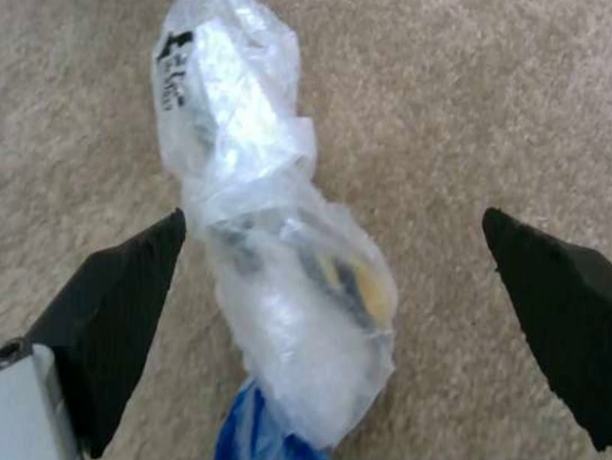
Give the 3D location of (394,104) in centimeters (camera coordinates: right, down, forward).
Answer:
(4.5, -4.8, 18.6)

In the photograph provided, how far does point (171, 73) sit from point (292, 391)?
0.309ft

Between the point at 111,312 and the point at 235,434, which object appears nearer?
the point at 111,312

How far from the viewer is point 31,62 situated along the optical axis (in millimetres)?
217

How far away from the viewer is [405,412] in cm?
13.1

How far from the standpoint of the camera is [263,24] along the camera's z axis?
145 mm

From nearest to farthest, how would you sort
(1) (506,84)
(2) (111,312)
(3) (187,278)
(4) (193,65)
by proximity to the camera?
(2) (111,312)
(4) (193,65)
(3) (187,278)
(1) (506,84)

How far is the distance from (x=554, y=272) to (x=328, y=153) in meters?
0.11

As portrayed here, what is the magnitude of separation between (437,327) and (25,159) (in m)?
0.21

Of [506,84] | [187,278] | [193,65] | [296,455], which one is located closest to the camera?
[296,455]

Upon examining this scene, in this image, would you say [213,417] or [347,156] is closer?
[213,417]

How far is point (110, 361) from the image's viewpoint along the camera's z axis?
76mm

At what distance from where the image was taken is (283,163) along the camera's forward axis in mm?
119

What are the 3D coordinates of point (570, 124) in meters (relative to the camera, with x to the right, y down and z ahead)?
(0.129, -0.039, 0.176)

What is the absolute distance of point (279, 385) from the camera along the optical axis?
0.10 metres

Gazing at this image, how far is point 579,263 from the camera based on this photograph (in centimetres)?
8.7

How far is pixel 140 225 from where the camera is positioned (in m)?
0.17

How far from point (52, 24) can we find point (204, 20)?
163 mm

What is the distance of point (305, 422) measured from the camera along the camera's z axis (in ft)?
0.34

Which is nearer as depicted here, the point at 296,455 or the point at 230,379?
the point at 296,455

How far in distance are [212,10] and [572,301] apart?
5.32 inches

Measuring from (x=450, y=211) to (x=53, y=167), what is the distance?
193 mm

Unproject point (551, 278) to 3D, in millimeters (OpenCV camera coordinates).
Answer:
(63, 9, 93)
